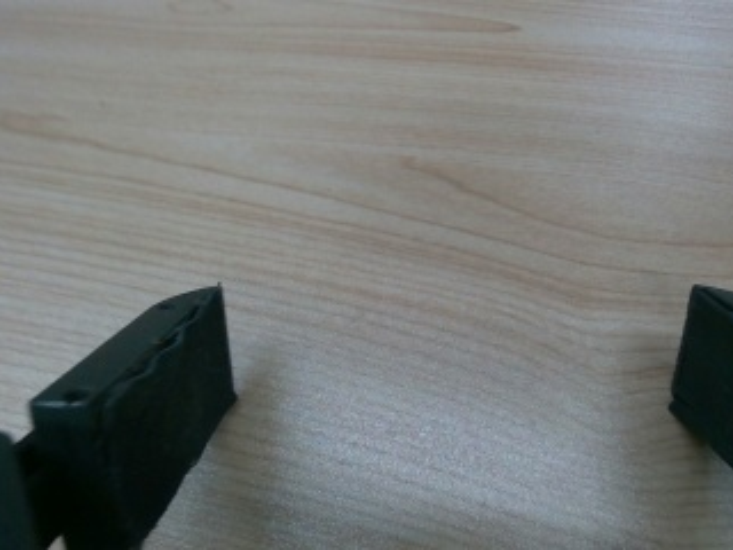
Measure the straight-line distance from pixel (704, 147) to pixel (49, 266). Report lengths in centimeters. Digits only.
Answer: 16.5
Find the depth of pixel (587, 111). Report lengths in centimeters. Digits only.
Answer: 13.1
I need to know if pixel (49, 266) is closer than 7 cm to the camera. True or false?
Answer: false
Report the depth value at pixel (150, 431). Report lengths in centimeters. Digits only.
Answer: 6.7
